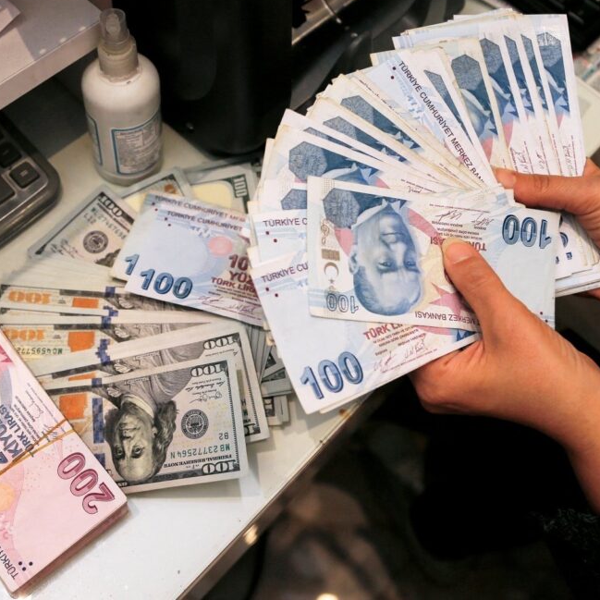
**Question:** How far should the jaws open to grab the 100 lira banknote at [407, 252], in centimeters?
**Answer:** 7.5 centimeters

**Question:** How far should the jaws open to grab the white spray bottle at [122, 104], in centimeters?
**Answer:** 4.5 centimeters

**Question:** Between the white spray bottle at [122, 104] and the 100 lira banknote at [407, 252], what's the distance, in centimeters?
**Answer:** 19.1 centimeters

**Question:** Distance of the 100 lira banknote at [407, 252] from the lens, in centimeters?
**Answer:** 54.7 centimeters

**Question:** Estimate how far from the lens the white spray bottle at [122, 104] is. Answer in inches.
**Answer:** 21.8 inches

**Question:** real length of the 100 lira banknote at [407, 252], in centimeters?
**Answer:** 14.6 centimeters

